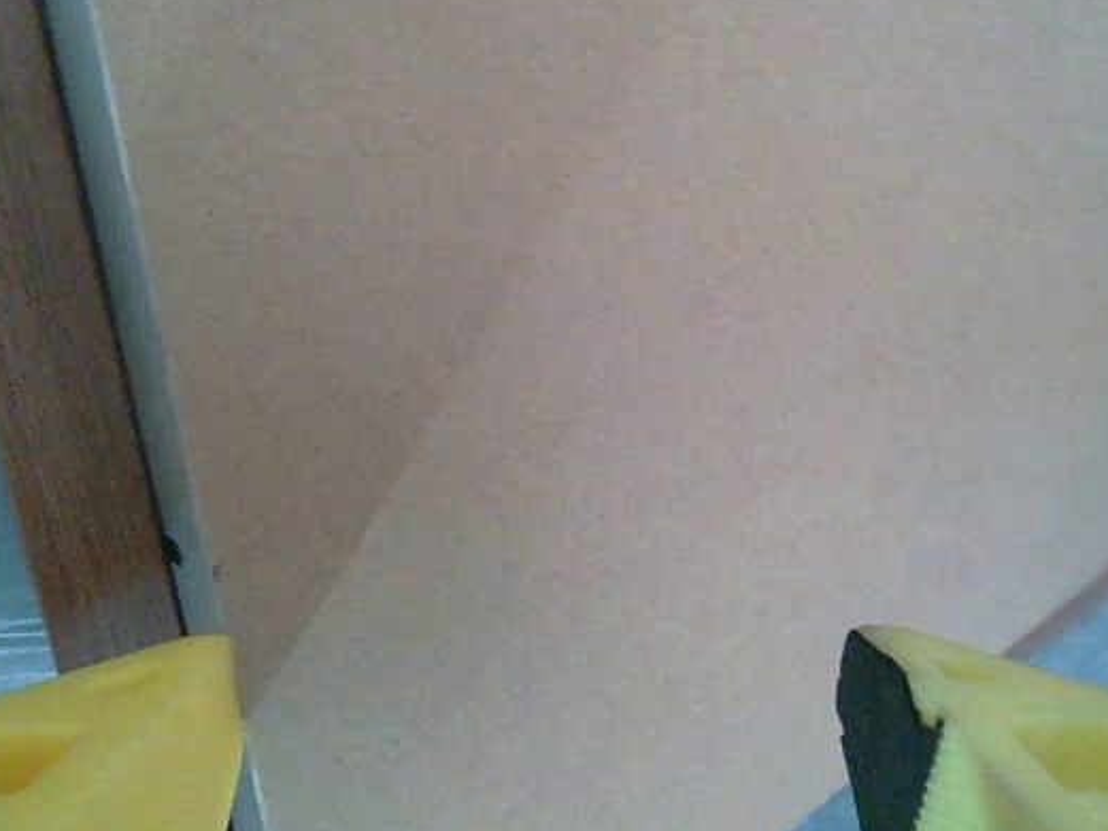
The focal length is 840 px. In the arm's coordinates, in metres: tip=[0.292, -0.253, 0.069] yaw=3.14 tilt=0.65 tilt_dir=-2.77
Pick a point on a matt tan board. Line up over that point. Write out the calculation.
Matt tan board: at (568, 494)
Where the gripper would land: (416, 559)
Gap right in the picture ≈ 0.028 m
Gap up in the picture ≈ 0.003 m
Picture right, in the arm's axes = (cos(yaw), sin(yaw)) = (cos(3.14), sin(3.14)) = (-1.000, 0.002)
Picture up, in the arm's axes = (-sin(yaw), cos(yaw)) = (-0.002, -1.000)
Move = gap right · picture right + gap up · picture up = 0.028 · (-1.000, 0.002) + 0.003 · (-0.002, -1.000) = (-0.028, -0.003) m
Target = tip + move = (0.292, -0.253) + (-0.028, -0.003) = (0.264, -0.256) m
Length of the move = √((-0.028)² + (-0.003)²) = 0.028 m
Lined up before moving (within 0.02 m)? 0.028 ≥ 0.02, so no
